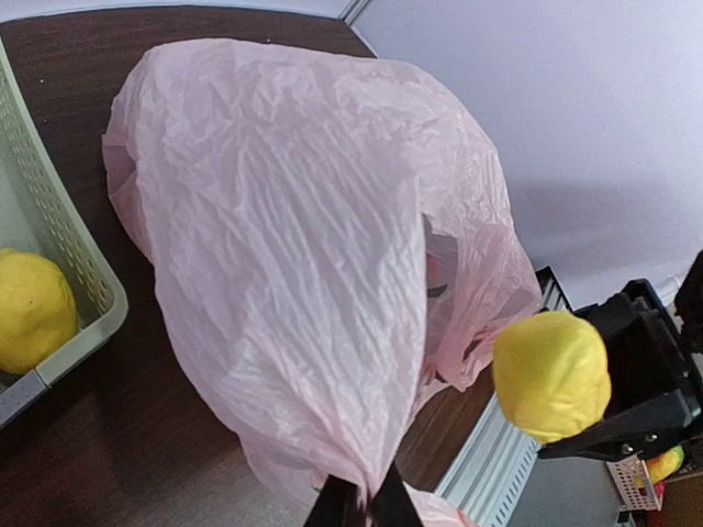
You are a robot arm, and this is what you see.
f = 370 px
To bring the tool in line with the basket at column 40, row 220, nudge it left.
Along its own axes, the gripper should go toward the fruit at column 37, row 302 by 0.176 metres to the left and 0.012 metres up.
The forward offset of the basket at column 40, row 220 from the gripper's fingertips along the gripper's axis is 0.141 metres.
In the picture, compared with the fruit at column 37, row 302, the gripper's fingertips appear lower.
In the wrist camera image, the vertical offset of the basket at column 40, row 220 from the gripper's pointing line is 0.039 metres up.
